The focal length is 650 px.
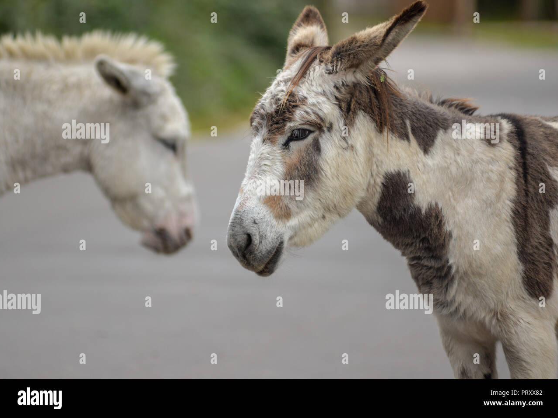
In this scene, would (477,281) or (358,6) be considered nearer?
(477,281)

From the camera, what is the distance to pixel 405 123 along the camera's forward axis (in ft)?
9.99

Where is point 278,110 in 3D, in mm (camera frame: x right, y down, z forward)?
(-4, -442, 2926)

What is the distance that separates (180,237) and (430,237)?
8.96ft

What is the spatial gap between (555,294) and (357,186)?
1043mm

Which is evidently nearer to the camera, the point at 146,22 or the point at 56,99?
the point at 56,99

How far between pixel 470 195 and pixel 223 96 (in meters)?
14.1

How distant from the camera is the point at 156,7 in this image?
15.9 m

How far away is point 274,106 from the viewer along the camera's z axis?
115 inches

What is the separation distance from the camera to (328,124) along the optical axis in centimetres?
291

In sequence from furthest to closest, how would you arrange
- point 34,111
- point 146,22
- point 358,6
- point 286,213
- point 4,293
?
1. point 358,6
2. point 146,22
3. point 4,293
4. point 34,111
5. point 286,213

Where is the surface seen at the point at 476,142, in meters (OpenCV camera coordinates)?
(0.95, -0.32, 3.12)

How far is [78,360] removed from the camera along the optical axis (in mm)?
5604

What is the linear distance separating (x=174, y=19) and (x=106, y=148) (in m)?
12.3

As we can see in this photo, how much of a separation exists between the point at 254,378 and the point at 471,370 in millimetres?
2279

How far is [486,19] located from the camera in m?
44.9

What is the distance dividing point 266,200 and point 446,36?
1446 inches

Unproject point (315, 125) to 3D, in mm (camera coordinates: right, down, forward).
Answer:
(163, -372, 2896)

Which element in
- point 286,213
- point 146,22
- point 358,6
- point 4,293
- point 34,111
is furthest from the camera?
point 358,6

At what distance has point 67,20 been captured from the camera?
13101 mm

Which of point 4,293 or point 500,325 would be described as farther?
point 4,293

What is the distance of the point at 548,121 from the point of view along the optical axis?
3394mm

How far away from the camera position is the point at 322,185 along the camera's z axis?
9.63 ft
